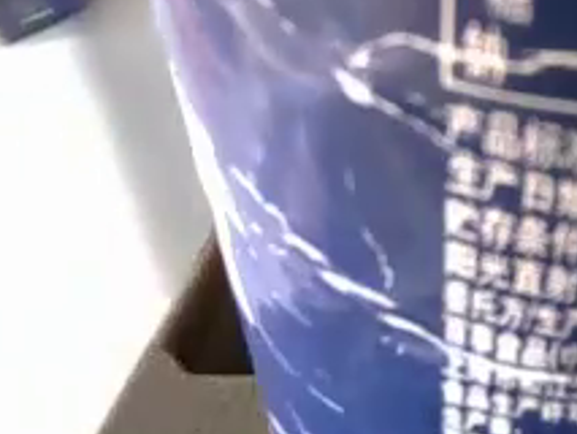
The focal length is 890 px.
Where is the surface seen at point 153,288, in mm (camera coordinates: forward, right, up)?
(247, -34, -18)

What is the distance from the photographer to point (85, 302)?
0.824 ft

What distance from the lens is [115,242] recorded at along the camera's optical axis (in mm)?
260

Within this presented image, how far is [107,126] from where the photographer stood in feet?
0.947

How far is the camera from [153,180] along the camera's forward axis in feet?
0.889

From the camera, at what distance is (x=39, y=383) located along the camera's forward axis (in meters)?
0.240

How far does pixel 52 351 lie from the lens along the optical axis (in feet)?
0.802

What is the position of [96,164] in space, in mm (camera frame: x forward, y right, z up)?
(281, -56, 17)

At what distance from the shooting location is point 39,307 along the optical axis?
25.4cm

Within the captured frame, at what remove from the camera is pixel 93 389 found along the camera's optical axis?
0.768ft

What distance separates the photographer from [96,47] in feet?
1.021
